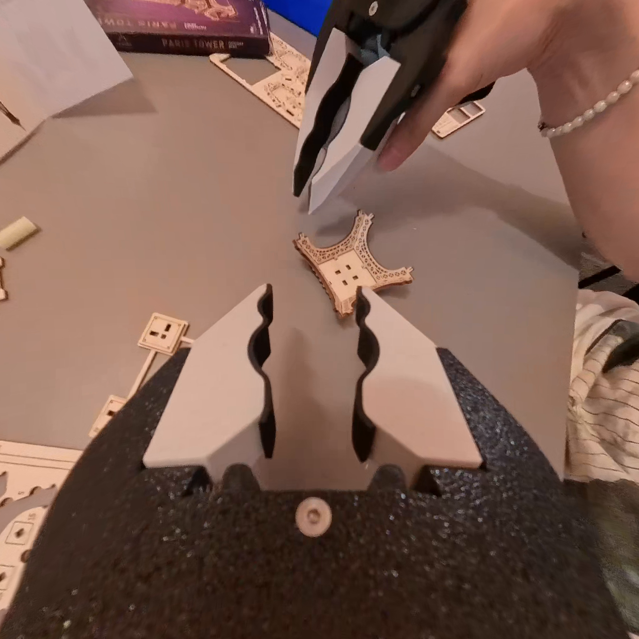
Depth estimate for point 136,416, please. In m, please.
Looks like 0.071 m.
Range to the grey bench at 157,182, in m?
It's about 0.242 m away.
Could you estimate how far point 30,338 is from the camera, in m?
About 0.186 m from the camera.
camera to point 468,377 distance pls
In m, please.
Approximately 0.085 m.
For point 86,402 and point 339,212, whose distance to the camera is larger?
Point 339,212 is the farther one.
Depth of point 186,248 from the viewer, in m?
About 0.227 m.
